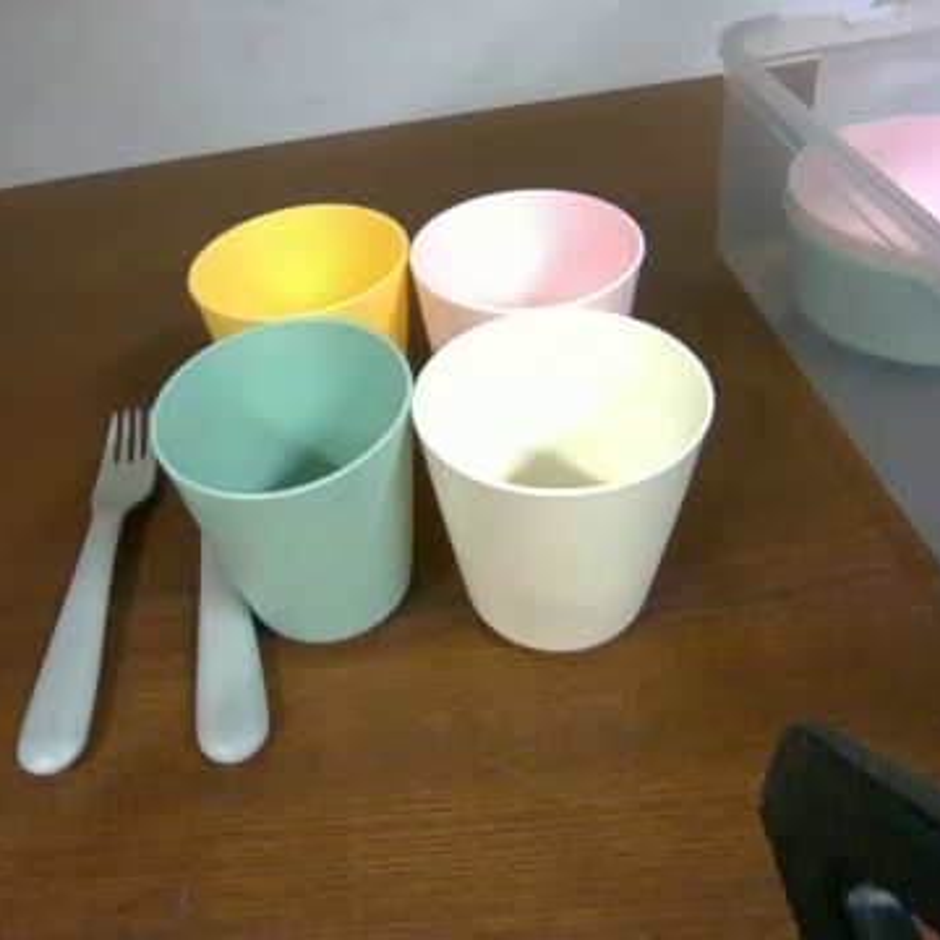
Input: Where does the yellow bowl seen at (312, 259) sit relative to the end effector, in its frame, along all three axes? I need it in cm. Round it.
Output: left 2 / up 0 / forward 26
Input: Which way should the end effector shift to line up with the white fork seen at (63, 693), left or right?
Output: left
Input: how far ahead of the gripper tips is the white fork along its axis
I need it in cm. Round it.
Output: 14
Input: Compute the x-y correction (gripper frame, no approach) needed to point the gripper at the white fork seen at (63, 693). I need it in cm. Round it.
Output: left 10 / down 11
